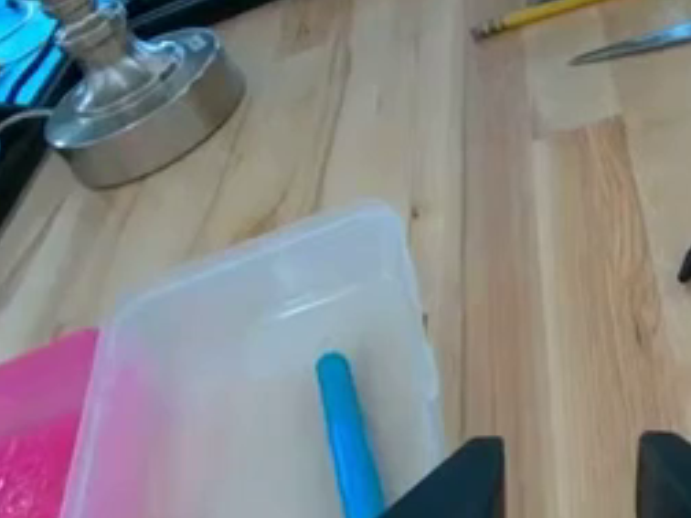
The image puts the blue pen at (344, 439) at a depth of 30.9 cm.
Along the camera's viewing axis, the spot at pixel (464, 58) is 50.6 cm out.
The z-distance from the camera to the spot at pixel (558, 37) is 47.8 cm.
